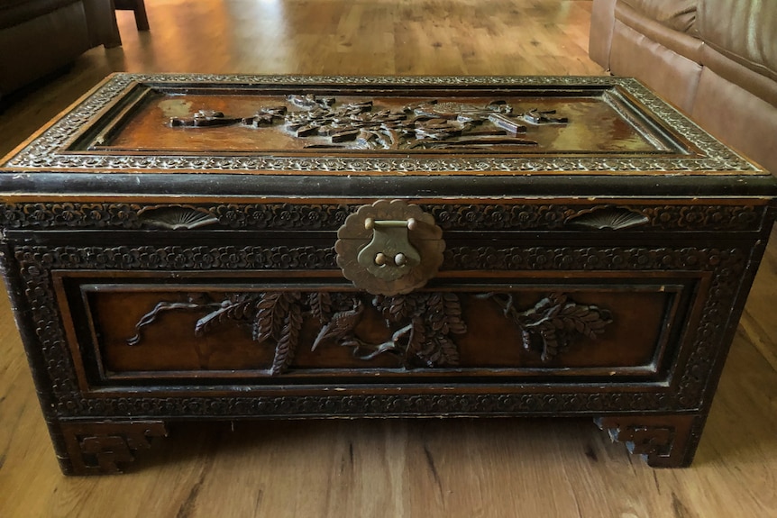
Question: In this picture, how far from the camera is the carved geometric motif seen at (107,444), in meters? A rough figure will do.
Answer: 1.3m

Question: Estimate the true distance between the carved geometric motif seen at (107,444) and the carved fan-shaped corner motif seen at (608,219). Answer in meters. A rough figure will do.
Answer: 0.7m

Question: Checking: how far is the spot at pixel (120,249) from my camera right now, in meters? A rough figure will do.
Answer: 1.2m

